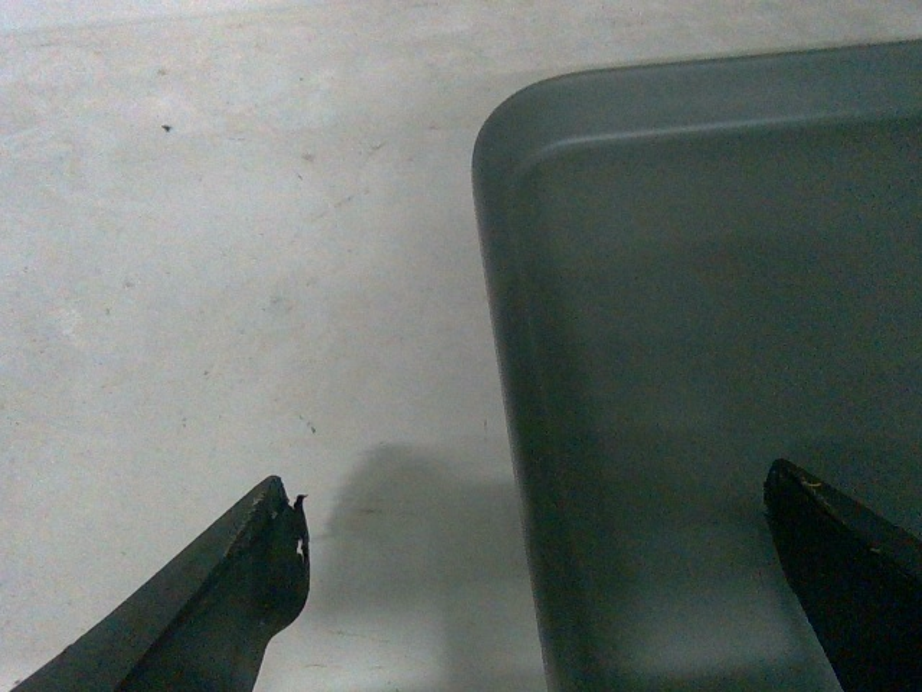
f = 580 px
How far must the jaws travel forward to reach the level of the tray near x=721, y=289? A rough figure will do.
about 5 cm
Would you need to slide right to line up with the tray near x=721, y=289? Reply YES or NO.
YES
